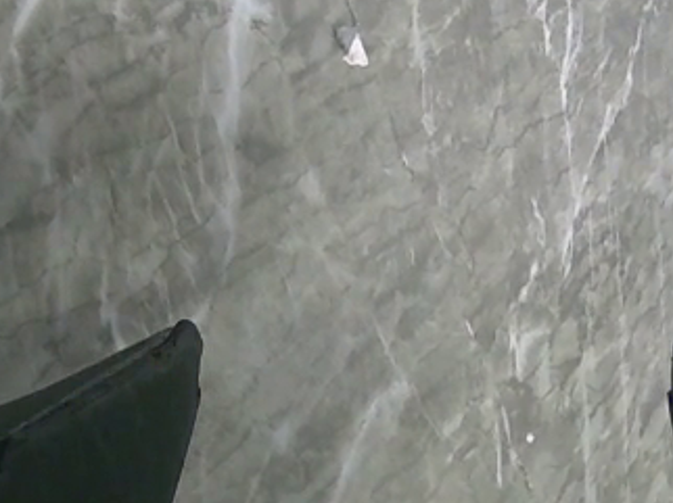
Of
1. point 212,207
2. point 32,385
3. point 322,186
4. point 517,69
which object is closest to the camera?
point 32,385

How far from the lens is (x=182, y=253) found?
229 mm

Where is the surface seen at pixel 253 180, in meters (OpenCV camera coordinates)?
(-0.023, -0.020, 0.242)

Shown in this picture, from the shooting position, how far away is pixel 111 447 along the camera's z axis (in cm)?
12.0

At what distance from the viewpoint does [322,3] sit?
0.840 feet

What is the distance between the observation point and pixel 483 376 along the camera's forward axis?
11.63 inches

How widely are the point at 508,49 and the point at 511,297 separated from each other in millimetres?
95

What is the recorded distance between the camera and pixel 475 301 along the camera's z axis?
11.56 inches

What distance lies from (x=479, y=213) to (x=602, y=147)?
82mm

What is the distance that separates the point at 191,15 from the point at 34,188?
0.208ft

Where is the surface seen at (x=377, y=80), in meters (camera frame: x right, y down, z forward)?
(0.014, -0.056, 0.268)

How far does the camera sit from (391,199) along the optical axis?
271 mm

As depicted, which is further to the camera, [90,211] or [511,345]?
[511,345]

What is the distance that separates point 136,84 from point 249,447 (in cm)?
10.5

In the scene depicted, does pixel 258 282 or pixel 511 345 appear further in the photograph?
pixel 511 345

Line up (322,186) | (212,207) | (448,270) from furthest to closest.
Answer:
(448,270)
(322,186)
(212,207)

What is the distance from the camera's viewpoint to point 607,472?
0.34 m

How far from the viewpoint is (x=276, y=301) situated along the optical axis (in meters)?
0.25

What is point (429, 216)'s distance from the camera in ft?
0.92

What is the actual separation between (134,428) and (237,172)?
0.12m

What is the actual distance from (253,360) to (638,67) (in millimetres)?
227

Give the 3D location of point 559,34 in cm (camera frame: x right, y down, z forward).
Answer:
(9.0, -8.8, 32.2)
